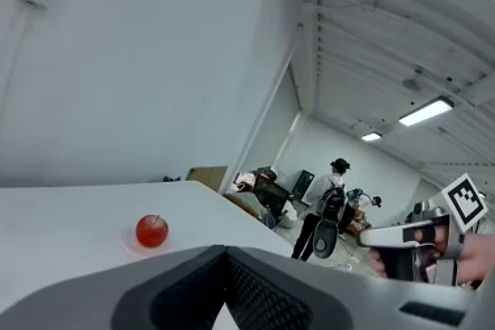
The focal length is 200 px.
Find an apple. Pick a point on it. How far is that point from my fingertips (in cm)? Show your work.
Where the fingertips would meet: at (237, 245), depth ≈ 11.0 cm
Apple: at (152, 229), depth ≈ 42.9 cm
Forward = object depth − fingertip depth = 42.9 − 11.0 = 31.9 cm
Right of the fingertips ≈ -17.5 cm
Down from the fingertips ≈ 12.2 cm
Total distance = √(forward² + right² + down²) = √(31.9² + (-17.5)² + 12.2²) = 38.4 cm
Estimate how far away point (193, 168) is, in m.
1.324
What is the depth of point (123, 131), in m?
0.710
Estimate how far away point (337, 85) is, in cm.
333.5
